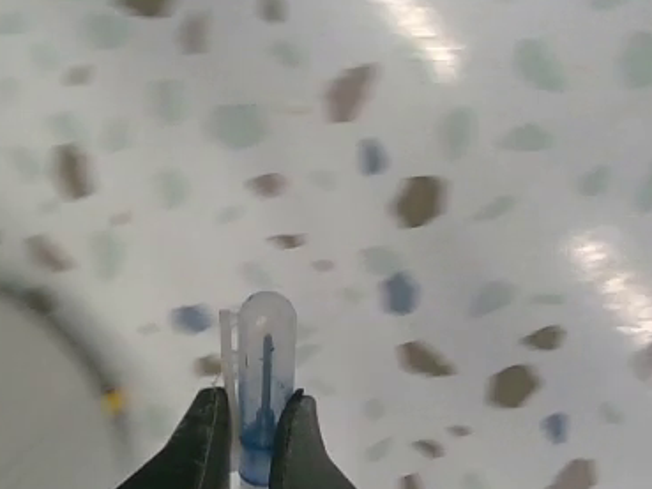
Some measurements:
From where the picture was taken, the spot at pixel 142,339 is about 27.1 centimetres away.
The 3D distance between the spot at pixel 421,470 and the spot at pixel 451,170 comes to 11.3 centimetres.
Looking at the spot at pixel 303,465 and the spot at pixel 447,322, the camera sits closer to the spot at pixel 303,465.
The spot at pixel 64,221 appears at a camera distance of 26.4 centimetres.
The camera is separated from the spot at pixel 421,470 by 25.3 centimetres.
